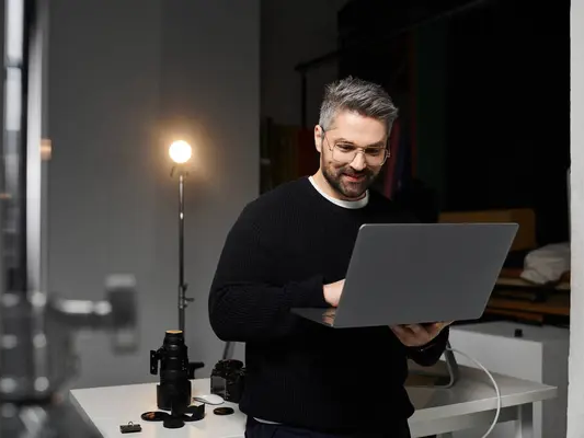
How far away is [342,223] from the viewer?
4.57 ft

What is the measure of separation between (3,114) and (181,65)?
1.00 m

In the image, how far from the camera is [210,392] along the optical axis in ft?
6.28

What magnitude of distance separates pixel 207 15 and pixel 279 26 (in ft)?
2.22

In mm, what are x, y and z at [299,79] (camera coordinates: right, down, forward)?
(51, -928, 4431)

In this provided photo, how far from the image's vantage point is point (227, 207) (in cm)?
391

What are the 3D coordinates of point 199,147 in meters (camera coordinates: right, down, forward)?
(-0.53, -0.41, 3.82)

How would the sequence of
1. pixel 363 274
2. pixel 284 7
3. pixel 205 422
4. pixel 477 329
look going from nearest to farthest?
pixel 363 274
pixel 205 422
pixel 477 329
pixel 284 7

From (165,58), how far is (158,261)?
1127 millimetres

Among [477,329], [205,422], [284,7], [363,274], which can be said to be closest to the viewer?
[363,274]

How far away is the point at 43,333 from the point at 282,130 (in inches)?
75.5

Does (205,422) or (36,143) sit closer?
(205,422)

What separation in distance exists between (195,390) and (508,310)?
6.46 ft

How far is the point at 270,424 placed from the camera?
4.46 feet

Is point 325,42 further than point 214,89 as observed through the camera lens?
Yes

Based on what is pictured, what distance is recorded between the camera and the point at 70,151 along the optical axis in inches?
134

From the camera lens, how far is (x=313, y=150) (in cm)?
440

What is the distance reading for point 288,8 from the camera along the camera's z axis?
4.41m

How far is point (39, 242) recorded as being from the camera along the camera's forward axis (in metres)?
3.39

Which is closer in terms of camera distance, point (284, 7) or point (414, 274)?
point (414, 274)

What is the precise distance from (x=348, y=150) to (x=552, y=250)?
7.29 feet

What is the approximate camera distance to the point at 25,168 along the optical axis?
11.2 feet

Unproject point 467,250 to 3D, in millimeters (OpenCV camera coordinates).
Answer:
(300, 53, 1146)
